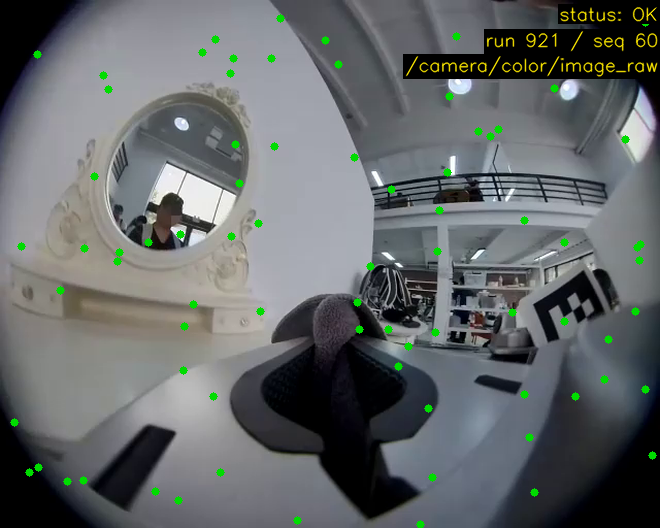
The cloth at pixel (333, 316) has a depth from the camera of 0.095 metres.
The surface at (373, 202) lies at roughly 1.781 metres from the camera.
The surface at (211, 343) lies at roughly 0.293 metres from the camera.
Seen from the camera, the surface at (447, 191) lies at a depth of 3.017 metres.
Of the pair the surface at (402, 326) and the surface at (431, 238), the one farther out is the surface at (431, 238).
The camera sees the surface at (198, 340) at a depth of 0.282 metres.
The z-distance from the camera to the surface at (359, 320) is 0.099 metres.
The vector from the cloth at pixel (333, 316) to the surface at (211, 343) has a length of 0.379 metres.
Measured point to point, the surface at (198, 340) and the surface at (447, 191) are 4.567 metres apart.
